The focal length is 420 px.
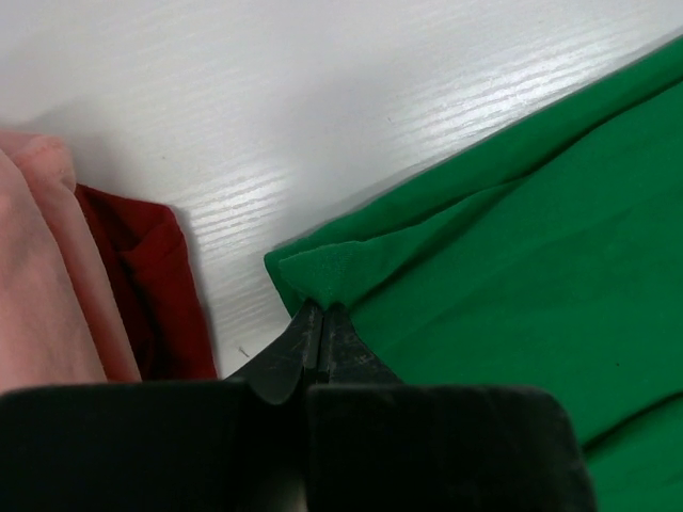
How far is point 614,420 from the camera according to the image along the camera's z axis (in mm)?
204

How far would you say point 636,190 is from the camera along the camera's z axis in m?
0.18

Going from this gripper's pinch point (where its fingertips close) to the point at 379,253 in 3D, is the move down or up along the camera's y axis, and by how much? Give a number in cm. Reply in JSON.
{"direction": "up", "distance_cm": 2.0}

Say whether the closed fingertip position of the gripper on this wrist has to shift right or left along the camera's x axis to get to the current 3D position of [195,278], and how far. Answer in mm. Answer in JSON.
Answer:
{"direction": "left", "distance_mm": 59}

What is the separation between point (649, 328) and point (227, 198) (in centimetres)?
20.2

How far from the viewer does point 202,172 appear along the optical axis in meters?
0.17

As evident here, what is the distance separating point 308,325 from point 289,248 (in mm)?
71

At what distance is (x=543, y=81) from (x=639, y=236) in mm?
81

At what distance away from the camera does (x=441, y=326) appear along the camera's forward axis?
18.9 centimetres

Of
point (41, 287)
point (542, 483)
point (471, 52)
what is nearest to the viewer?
point (542, 483)

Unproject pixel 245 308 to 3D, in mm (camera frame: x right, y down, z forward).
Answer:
(-44, 21, 188)

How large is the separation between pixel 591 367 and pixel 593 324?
0.86 inches

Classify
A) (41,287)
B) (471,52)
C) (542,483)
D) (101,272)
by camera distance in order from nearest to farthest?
(542,483) → (41,287) → (101,272) → (471,52)

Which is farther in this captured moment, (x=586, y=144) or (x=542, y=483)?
(x=586, y=144)

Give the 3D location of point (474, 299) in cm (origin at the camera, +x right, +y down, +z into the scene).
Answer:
(5.8, 1.7, 18.6)

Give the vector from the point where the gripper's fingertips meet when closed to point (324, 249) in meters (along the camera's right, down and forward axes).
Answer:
(-0.002, -0.021, 0.008)

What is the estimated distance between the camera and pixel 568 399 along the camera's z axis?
20.1cm

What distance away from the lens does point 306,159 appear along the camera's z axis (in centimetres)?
17.6

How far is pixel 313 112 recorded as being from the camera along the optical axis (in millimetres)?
172

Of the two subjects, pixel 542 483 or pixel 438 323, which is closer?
pixel 542 483

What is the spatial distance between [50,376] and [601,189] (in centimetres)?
22.0

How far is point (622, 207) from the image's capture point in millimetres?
183

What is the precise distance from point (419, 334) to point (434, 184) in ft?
0.22

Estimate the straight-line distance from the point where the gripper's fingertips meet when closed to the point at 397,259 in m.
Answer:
0.04

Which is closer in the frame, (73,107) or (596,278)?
(73,107)

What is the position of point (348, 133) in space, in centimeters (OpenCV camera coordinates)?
(0.2, -5.4, 17.5)

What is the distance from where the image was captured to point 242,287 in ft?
0.61
